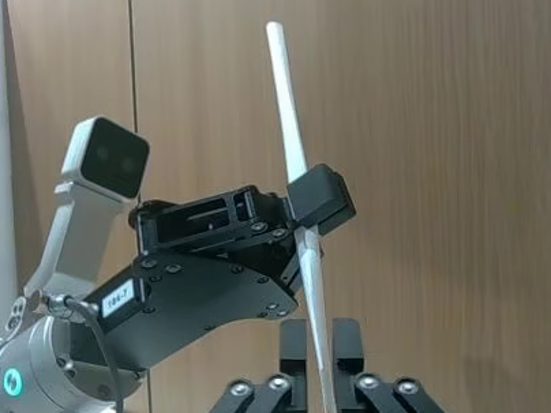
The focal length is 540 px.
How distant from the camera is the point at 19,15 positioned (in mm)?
868

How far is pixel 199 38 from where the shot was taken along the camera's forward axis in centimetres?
59.7

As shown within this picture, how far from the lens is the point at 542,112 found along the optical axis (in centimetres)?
37.4

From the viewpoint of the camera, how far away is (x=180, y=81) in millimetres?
622

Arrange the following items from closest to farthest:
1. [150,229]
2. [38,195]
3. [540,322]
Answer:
[150,229]
[540,322]
[38,195]

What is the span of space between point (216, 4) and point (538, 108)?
1.158ft

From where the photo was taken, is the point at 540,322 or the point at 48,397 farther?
the point at 540,322

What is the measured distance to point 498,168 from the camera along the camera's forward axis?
396 mm

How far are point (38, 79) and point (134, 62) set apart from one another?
251 mm

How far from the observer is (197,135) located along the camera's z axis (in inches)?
24.05

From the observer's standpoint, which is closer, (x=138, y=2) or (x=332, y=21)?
(x=332, y=21)

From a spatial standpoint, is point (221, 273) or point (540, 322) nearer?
point (221, 273)

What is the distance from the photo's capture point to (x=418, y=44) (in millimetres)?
431

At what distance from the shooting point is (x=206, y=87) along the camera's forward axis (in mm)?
596

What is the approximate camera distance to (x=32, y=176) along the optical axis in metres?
0.88

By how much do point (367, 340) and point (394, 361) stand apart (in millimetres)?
31

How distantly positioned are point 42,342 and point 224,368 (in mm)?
380

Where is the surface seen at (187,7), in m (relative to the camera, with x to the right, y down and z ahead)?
(-0.099, -0.224, 0.608)

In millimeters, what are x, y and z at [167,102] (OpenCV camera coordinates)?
(-128, -123, 641)

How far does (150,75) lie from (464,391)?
0.49m

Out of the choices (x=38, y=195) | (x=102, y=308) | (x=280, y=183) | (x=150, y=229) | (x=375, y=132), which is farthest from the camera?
(x=38, y=195)

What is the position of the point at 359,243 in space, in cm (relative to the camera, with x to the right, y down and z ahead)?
(7.5, 3.3, 48.0)

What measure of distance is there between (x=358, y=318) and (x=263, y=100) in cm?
23.3
